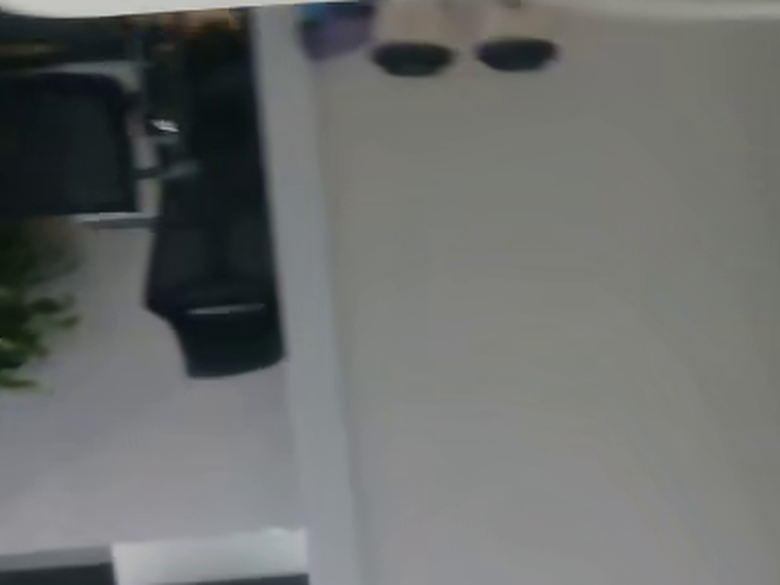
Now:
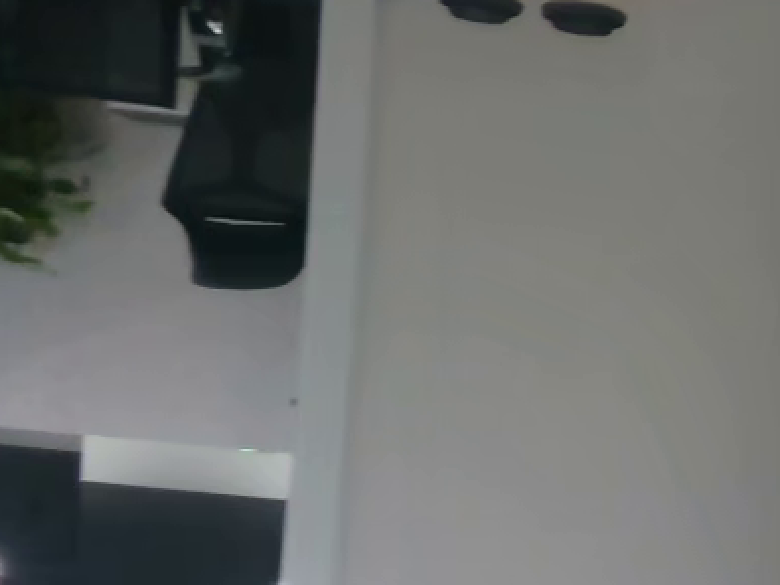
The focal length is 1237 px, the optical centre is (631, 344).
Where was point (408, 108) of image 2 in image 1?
[360, 171]
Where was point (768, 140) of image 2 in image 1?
[714, 139]
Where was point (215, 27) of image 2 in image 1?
[168, 125]
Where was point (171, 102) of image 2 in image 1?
[133, 205]
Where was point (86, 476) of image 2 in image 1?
[121, 584]
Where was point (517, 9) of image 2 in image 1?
[450, 56]
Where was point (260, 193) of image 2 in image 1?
[237, 279]
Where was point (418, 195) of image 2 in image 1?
[385, 253]
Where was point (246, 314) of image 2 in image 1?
[246, 398]
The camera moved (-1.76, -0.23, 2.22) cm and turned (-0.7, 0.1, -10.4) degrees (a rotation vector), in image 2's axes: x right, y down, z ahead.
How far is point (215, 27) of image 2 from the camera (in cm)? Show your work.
Match in image 1: (168, 125)
Lens distortion: small
Corrected for the turn = (168, 125) rotated by (0.7, -0.1, 10.4) degrees = (213, 29)
Disparity in x = 213 - 215 = -2 px, too small to triangulate
Estimated depth ~ 282.5 cm
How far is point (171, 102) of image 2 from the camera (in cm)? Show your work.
Match in image 1: (133, 205)
Lens distortion: small
Corrected for the turn = (133, 205) rotated by (0.7, -0.1, 10.4) degrees = (164, 102)
Disparity in x = 164 - 171 = -7 px, too small to triangulate
Estimated depth ~ 274.2 cm
